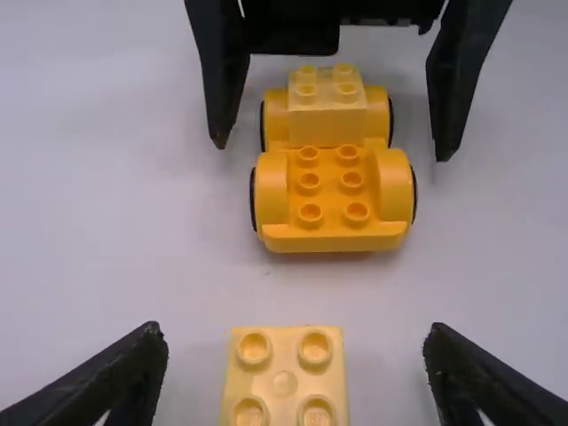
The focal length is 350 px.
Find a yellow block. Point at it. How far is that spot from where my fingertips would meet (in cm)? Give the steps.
Where the fingertips would meet: pixel (293, 342), depth ≈ 9.5 cm
Yellow block: pixel (287, 370), depth ≈ 9.1 cm
Ahead = object depth - fingertip depth = 9.1 - 9.5 = -0.4 cm
Right of the fingertips ≈ -0.2 cm
Down from the fingertips ≈ 0.6 cm
Distance = sqrt(ahead^2 + right^2 + down^2) = sqrt((-0.4)^2 + (-0.2)^2 + 0.6^2) = 0.7 cm
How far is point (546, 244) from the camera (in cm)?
13.8
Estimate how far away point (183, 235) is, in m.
0.150
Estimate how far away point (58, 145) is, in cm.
19.8
